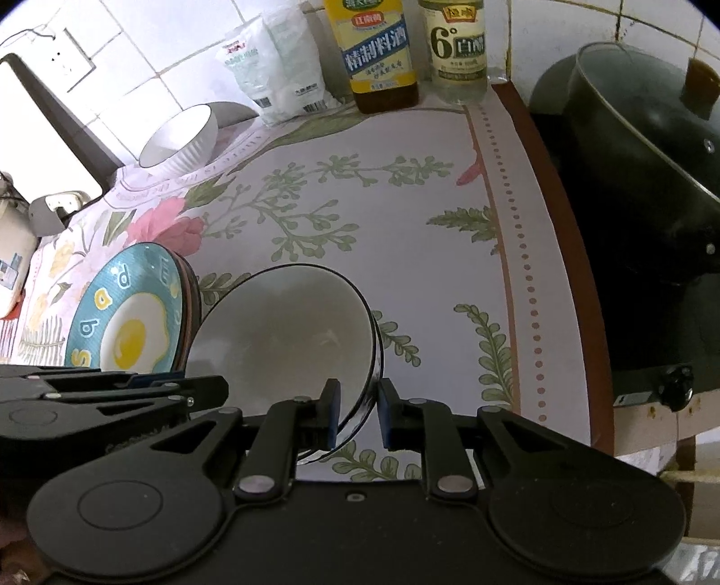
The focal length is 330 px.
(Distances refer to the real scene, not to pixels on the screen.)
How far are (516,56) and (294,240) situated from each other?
36.1cm

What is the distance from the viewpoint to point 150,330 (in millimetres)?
279

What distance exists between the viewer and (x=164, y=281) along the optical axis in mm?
291

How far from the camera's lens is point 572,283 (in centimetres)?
22.4

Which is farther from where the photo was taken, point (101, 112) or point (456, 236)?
point (101, 112)

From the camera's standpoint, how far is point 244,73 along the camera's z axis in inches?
11.96

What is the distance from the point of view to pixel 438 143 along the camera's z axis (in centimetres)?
30.7

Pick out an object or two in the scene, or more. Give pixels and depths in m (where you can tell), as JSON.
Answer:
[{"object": "glass lid", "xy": [647, 106]}, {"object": "salt bag", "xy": [275, 68], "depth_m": 0.304}, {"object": "vinegar bottle", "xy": [459, 50], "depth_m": 0.253}, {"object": "cooking wine bottle", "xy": [378, 54], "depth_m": 0.271}, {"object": "white ribbed bowl", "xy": [180, 140], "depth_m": 0.387}]

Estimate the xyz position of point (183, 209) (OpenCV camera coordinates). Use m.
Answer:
(-0.215, -0.129, 0.367)

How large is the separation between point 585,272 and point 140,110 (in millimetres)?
608

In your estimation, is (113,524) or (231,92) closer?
(113,524)

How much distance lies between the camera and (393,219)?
11.17 inches

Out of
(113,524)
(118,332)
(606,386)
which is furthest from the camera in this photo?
(118,332)

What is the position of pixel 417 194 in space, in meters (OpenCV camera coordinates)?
(0.057, -0.107, 0.288)

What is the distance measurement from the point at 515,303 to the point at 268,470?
0.224 meters

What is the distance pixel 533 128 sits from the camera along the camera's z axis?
0.938 feet

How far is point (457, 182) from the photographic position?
28.4 centimetres

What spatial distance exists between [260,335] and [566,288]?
0.227 meters
